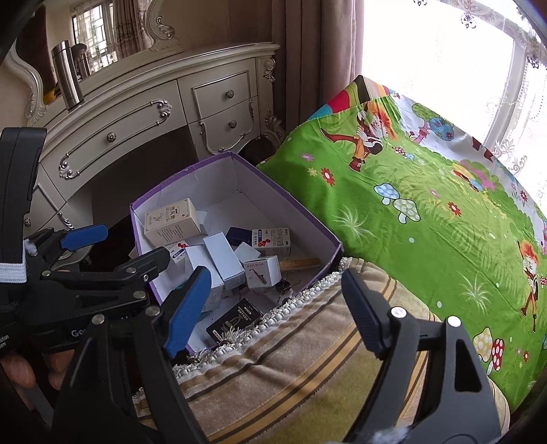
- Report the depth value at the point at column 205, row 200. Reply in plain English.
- About 0.459 m from the camera.
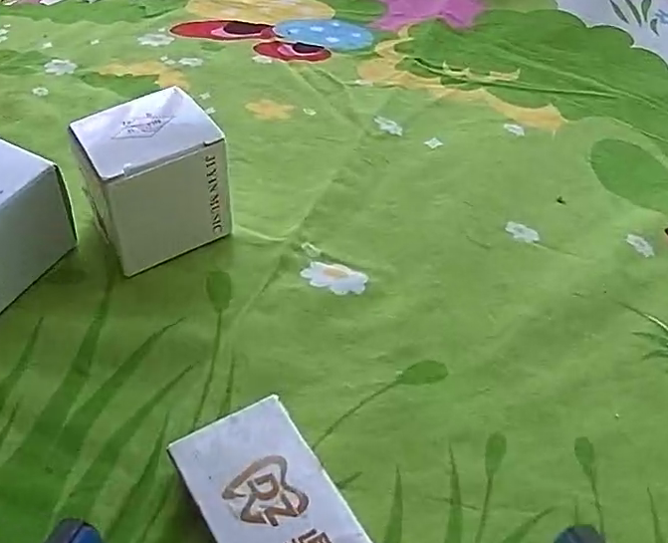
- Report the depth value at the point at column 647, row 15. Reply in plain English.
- About 0.342 m from the camera.
